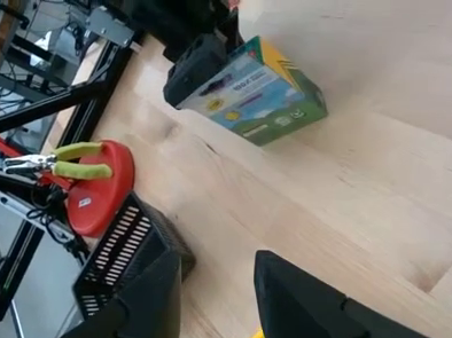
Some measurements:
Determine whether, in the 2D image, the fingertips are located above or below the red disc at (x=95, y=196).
below
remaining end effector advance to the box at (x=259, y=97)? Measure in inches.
about 8.5 inches
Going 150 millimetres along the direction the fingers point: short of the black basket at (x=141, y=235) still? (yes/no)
yes
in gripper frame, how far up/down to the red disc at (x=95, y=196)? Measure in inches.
4.7 inches down
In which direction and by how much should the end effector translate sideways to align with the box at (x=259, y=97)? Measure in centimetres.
4.7 centimetres right
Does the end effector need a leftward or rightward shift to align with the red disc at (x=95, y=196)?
left
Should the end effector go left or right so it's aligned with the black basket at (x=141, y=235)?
left
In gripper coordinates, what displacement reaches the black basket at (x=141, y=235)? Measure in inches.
2.6 inches left / 5.4 inches down / 12.3 inches forward
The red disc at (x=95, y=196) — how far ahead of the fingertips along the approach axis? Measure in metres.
about 0.405 metres
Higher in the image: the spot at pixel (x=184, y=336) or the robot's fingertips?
the robot's fingertips
